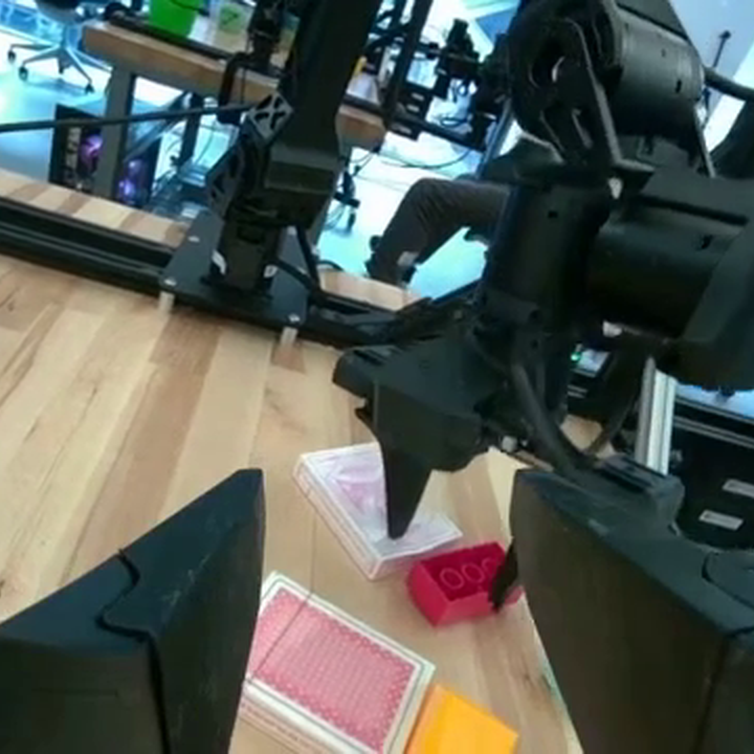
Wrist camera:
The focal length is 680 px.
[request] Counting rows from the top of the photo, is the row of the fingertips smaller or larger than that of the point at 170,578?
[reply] The row number is smaller for the fingertips.
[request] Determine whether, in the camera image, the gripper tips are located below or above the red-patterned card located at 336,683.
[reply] The gripper tips appear above the red-patterned card located at 336,683 in the camera image.
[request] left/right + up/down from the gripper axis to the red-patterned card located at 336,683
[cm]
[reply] Move the gripper 1.1 cm to the left and 17.1 cm down.
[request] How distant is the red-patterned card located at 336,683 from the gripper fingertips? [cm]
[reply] Something like 22.0 cm.
